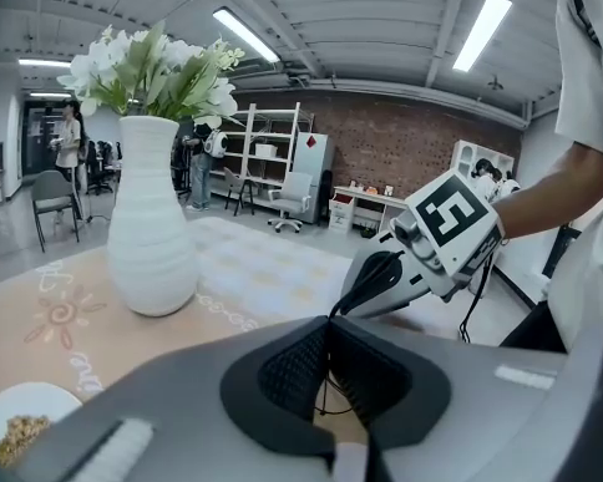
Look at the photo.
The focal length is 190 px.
[request] Estimate the camera's range to the white ribbed vase at (153, 222). Report lengths in feet.
[reply] About 0.5 ft.
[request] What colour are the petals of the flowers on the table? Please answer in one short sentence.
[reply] The petals are white.
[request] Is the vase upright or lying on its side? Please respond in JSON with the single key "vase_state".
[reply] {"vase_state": "upright"}
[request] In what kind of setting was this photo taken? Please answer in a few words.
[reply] An indoor office or laboratory workspace.
